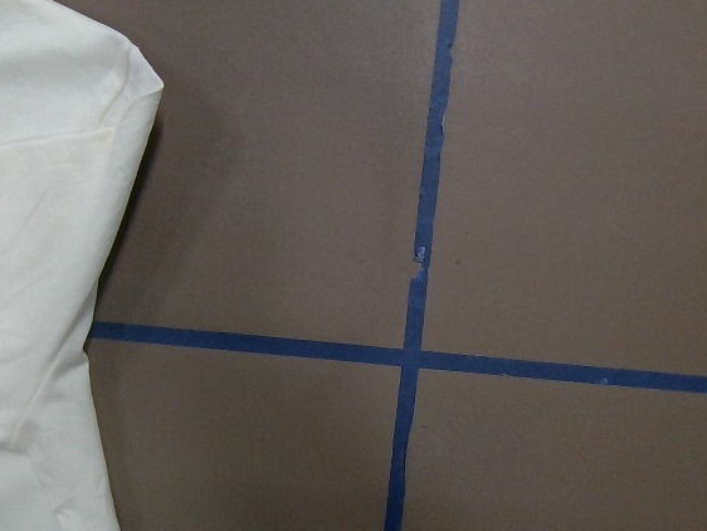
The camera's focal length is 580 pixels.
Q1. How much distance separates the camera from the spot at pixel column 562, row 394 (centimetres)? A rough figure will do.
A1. Depth: 33cm.

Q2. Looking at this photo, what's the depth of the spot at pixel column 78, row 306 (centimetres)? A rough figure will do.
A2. It's about 31cm away.

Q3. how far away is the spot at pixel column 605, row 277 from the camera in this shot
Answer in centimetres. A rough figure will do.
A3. Roughly 33cm from the viewpoint.

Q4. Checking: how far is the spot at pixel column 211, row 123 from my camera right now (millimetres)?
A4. The camera is 326mm from the spot at pixel column 211, row 123.

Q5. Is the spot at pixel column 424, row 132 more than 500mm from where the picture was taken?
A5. No.

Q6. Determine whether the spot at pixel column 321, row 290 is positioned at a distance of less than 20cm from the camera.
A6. No.

